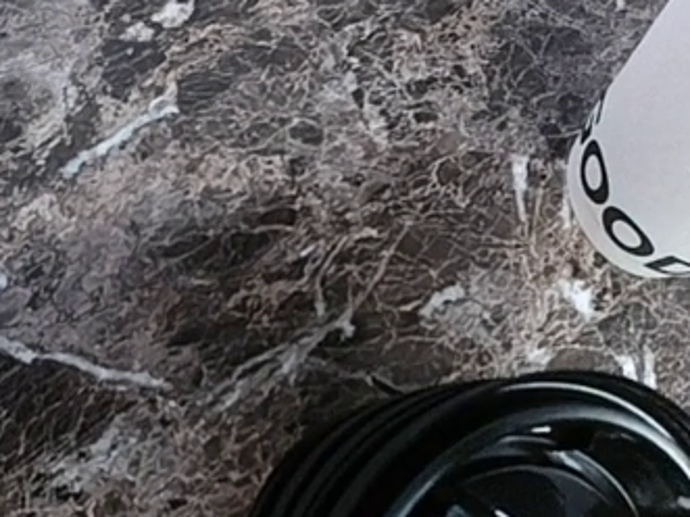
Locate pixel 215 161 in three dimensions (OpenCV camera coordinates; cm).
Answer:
(-4.0, -3.0, 21.8)

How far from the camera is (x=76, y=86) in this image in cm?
21.9

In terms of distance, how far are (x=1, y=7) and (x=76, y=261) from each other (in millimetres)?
102

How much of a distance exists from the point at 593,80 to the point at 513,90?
34mm

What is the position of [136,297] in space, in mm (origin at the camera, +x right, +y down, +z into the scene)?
(-61, 11, 204)

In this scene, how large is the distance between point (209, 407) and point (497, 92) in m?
0.141

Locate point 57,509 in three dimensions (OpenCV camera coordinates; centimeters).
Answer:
(-8.2, 7.2, 18.5)

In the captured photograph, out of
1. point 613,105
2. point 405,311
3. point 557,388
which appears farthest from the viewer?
point 405,311

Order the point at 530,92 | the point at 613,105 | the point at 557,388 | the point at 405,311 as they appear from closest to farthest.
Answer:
the point at 557,388 → the point at 613,105 → the point at 405,311 → the point at 530,92

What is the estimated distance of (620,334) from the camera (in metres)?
0.223

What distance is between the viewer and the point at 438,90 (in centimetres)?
23.6

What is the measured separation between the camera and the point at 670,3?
0.520ft

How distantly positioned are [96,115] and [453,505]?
0.547 ft

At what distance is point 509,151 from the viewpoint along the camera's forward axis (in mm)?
234

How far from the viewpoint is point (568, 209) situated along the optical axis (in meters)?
0.232

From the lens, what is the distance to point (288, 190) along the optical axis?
0.719 feet

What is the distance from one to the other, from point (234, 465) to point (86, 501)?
44 mm

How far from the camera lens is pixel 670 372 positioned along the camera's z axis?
0.222 meters

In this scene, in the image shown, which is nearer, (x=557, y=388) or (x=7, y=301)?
(x=557, y=388)

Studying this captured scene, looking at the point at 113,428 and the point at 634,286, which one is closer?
the point at 113,428

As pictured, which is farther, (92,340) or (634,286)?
(634,286)

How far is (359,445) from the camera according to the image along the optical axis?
119 millimetres

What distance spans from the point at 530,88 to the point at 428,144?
1.81 inches
